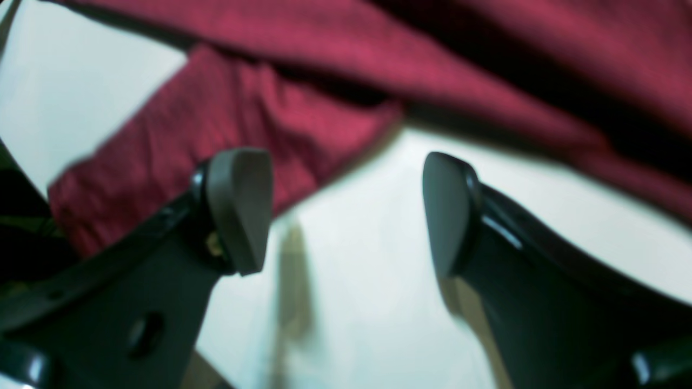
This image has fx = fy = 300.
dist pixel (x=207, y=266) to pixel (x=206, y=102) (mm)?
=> roughly 137 mm
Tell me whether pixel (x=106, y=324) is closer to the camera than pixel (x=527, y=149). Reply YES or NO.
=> YES
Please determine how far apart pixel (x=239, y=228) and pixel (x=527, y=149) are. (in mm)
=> roughly 121 mm
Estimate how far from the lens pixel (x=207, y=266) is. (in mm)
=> roughly 80 mm
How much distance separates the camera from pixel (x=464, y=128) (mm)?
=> roughly 136 mm
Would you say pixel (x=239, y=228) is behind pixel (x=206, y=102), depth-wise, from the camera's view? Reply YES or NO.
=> NO
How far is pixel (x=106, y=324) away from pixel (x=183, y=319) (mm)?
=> roughly 21 mm
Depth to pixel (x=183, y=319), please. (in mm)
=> roughly 72 mm
